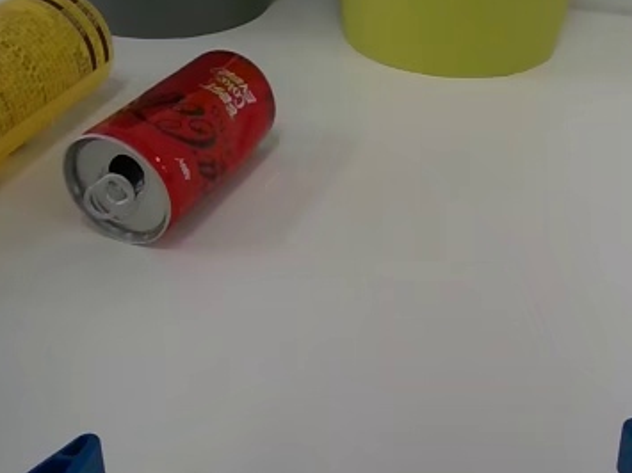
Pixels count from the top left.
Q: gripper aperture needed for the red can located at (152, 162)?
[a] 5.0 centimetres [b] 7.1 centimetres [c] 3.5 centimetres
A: a
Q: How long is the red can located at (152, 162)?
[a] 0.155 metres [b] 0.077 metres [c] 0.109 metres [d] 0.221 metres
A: c
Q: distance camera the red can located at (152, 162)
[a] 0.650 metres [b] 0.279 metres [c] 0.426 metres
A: b
